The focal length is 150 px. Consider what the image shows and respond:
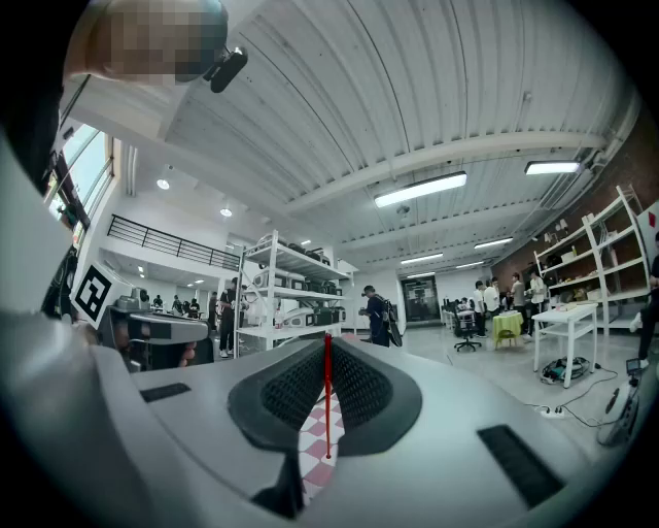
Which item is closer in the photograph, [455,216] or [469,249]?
[455,216]

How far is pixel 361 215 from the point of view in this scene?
289.5 centimetres

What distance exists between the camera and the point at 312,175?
77.74 inches

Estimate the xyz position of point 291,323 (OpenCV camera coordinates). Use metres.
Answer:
(-0.469, 0.761, 1.854)

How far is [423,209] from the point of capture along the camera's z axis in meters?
2.663

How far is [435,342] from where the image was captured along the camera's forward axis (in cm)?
367.8

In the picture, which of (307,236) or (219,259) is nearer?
(307,236)

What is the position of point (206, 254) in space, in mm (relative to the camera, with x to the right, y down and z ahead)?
(-5680, -402, 6093)

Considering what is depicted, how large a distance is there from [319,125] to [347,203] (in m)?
1.397

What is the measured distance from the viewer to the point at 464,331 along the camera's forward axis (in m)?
2.814

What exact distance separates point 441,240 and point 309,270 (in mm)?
3978

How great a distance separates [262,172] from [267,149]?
0.399 meters

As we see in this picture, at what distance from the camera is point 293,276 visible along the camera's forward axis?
6.293 feet

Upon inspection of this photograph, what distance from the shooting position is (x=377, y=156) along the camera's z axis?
1647 millimetres

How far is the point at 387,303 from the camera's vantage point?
2.731m

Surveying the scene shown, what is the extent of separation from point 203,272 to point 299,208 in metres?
6.546

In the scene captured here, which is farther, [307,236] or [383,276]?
[383,276]
